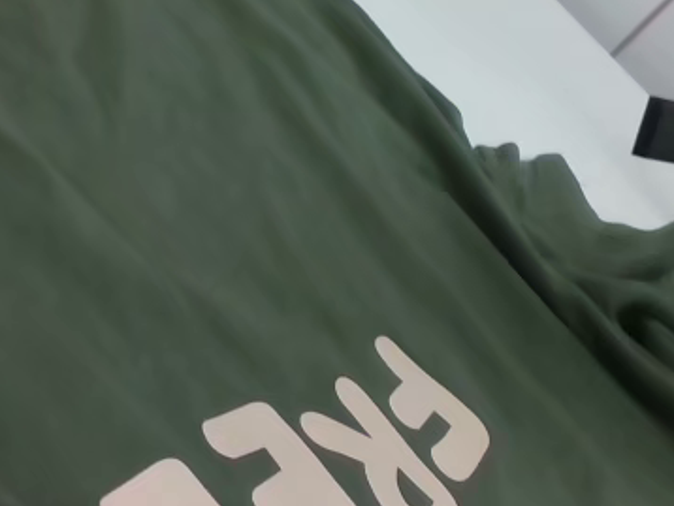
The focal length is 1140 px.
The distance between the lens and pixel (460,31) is 634 mm.
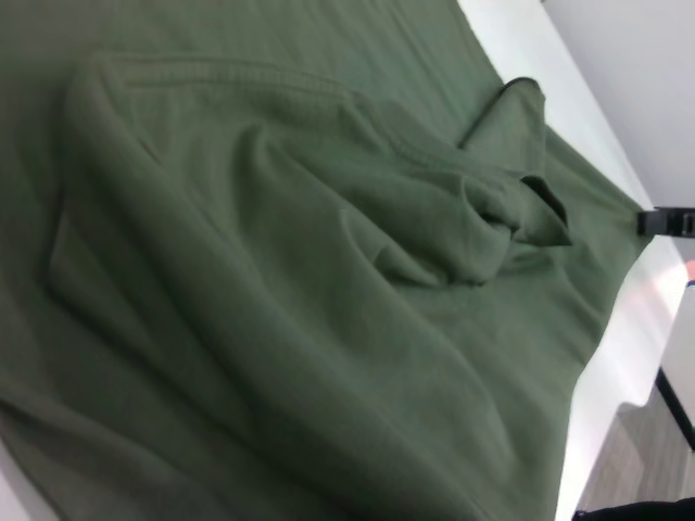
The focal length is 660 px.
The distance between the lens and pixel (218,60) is 281 mm.
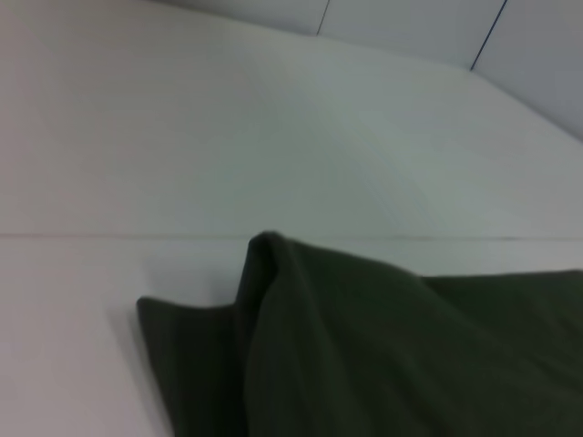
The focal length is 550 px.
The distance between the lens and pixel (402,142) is 667 mm.
